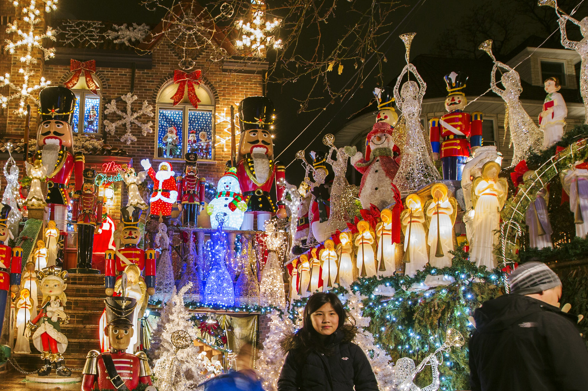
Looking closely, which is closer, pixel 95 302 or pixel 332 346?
pixel 332 346

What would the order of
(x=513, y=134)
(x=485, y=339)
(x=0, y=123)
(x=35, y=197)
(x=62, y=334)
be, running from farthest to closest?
(x=0, y=123) > (x=35, y=197) > (x=513, y=134) > (x=62, y=334) > (x=485, y=339)

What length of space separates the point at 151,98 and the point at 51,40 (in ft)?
11.0

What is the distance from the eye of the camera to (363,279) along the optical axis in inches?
257

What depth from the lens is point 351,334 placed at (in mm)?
3584

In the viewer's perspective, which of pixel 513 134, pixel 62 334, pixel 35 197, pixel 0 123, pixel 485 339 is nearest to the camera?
pixel 485 339

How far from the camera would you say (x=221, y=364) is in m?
6.94

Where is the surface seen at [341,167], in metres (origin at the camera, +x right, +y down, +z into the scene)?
(0.88, -0.51, 11.53)

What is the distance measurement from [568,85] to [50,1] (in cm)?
1619

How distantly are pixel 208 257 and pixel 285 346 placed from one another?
9.61 metres

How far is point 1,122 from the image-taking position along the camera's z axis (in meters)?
14.1

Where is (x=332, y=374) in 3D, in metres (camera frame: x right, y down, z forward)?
(0.24, 1.17, 3.41)

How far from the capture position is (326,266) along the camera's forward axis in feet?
34.0

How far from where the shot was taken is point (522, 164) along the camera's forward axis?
7.63 meters

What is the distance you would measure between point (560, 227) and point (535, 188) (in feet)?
8.06

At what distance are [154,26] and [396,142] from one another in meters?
10.6

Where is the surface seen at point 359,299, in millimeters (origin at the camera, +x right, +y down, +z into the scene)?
(707, 1218, 6191)

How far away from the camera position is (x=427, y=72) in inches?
807

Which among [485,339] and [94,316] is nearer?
[485,339]

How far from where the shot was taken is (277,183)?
42.8ft

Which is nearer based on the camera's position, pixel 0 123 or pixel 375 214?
pixel 375 214

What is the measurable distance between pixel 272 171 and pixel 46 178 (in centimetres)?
464

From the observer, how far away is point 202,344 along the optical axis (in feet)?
21.0
